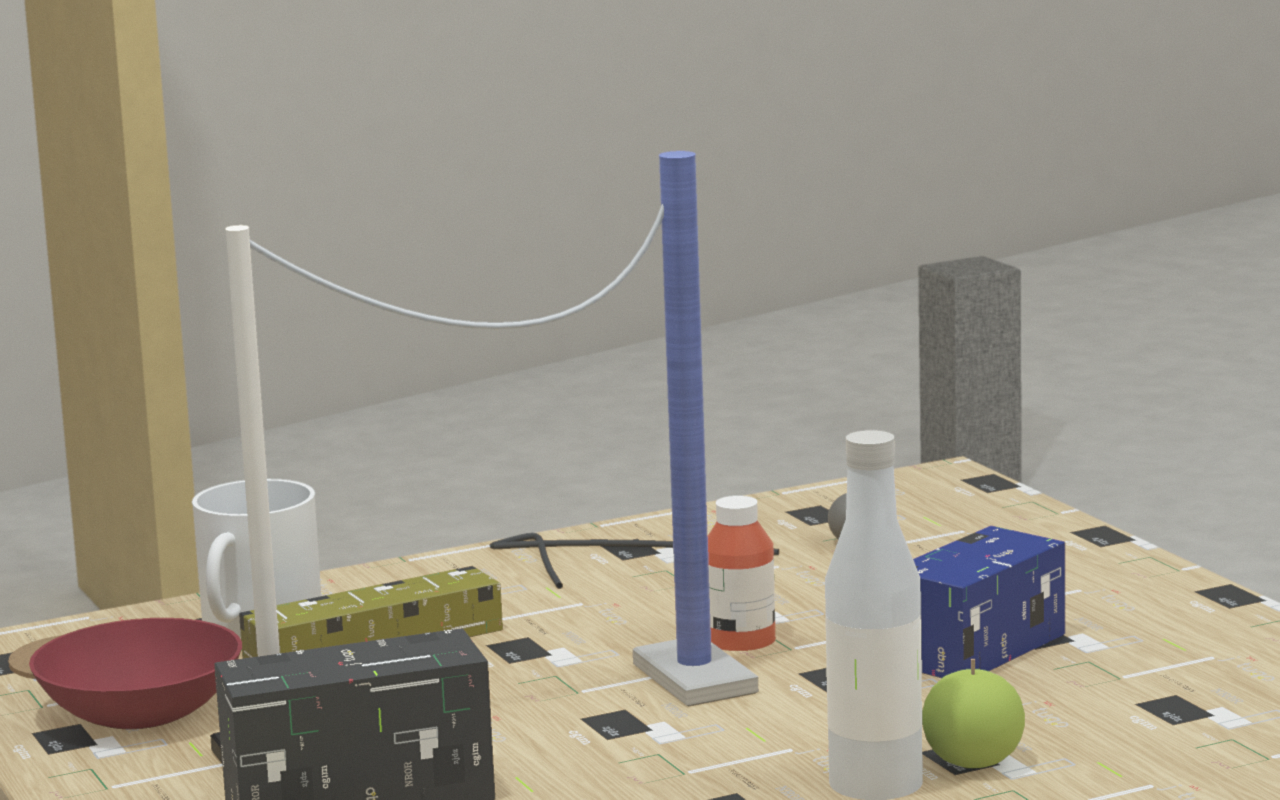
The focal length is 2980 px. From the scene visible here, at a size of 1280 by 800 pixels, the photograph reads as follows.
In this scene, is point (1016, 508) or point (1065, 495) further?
point (1065, 495)

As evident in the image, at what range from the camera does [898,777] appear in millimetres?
1885

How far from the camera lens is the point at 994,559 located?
2112mm

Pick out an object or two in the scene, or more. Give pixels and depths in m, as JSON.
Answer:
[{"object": "box", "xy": [359, 722], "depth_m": 1.867}]

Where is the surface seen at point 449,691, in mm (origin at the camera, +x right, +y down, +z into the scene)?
(-120, 184, 1880)

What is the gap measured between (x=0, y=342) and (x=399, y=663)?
129.51 inches

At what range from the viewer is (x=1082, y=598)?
2.239 m

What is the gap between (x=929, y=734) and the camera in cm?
191.9

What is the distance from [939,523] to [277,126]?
305.5 cm

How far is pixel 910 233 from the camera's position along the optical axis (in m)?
6.327

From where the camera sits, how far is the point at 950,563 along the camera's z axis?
82.94 inches

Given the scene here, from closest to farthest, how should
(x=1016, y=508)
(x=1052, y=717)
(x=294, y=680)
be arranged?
(x=294, y=680) → (x=1052, y=717) → (x=1016, y=508)

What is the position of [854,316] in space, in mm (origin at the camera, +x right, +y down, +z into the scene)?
(437, -170, 6056)

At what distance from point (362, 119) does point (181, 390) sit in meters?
1.442

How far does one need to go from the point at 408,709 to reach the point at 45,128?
262.2 cm

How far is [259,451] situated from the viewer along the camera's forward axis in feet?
6.319

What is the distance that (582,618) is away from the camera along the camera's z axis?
2.237 m

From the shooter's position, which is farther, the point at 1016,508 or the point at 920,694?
the point at 1016,508
